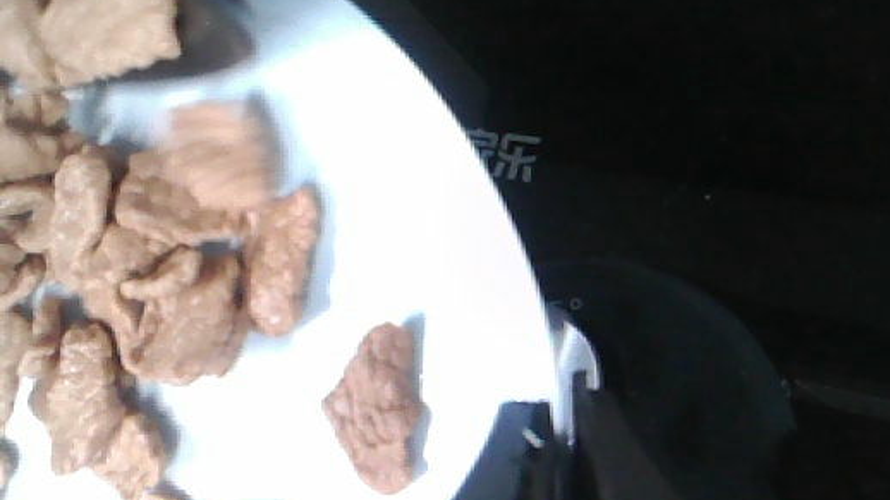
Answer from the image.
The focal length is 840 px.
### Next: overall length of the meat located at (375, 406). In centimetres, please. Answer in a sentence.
That's around 2.4 cm.

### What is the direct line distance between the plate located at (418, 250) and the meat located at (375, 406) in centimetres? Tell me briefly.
Best guess: 2.5 cm.

